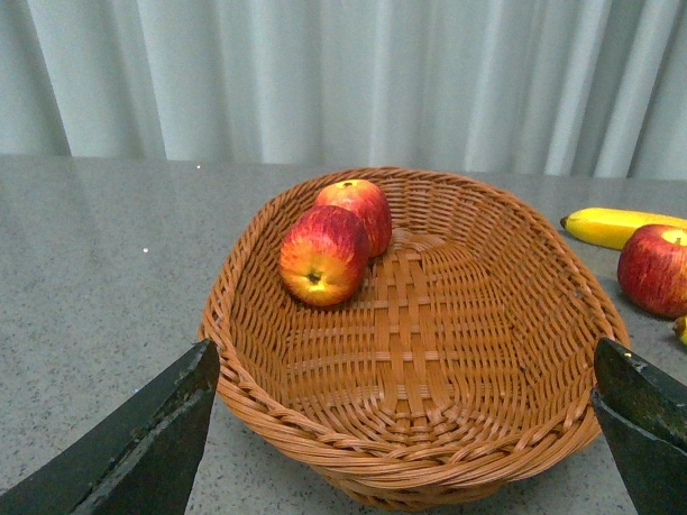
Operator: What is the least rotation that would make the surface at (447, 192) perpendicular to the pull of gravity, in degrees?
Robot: 65
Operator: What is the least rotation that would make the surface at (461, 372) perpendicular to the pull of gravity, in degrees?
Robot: 6
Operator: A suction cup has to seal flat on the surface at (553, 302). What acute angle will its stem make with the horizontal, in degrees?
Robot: 33
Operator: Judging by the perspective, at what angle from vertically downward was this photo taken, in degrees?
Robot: 60
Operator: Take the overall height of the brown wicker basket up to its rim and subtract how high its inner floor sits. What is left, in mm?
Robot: 58
